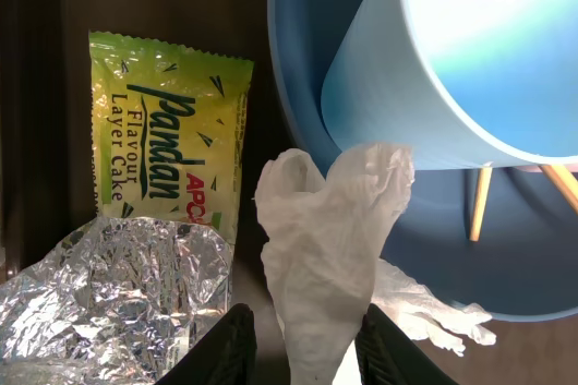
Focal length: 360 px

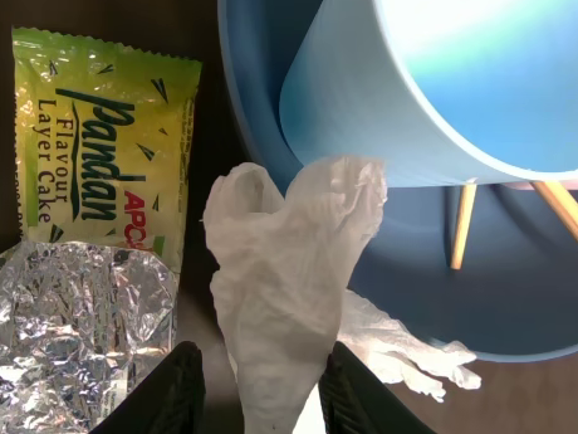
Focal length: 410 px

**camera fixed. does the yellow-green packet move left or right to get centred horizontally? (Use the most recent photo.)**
right

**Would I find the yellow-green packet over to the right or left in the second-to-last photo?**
left

